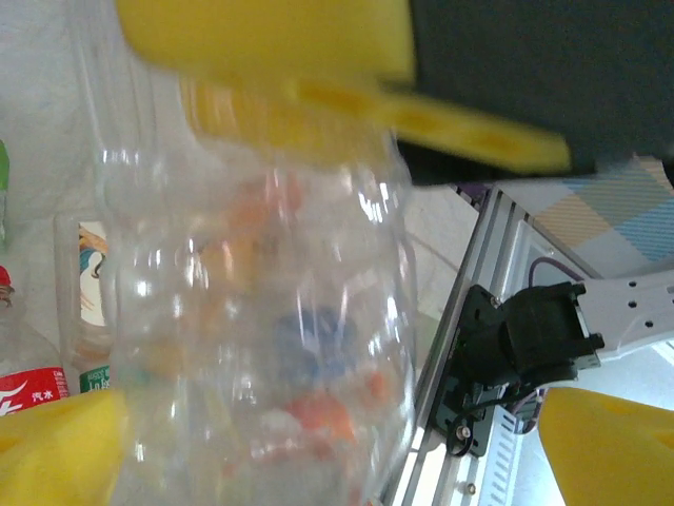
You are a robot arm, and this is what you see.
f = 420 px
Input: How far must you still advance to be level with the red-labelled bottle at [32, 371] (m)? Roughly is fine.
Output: 0.12 m
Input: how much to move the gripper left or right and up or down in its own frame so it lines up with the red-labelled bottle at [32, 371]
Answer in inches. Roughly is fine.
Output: Left by 7 in; down by 4 in
